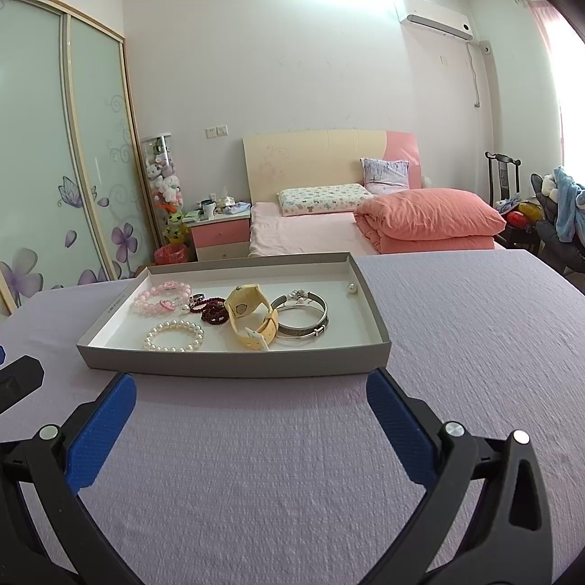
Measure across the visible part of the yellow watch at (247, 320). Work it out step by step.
True size ~ 5.5 cm
Edge pixels: (232, 328), (272, 308)
Apparent size = sqrt((272 - 232)**2 + (328 - 308)**2) = 45 px
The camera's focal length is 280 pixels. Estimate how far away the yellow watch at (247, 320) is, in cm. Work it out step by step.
Distance = focal length * true size / apparent size = 280 * 5.5 / 45 = 34.2 cm
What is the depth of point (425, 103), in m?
1.673
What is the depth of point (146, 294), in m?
0.408
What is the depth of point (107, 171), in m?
1.585
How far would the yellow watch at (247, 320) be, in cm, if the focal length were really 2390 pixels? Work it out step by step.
Distance = focal length * true size / apparent size = 2390 * 5.5 / 45 = 292.1 cm
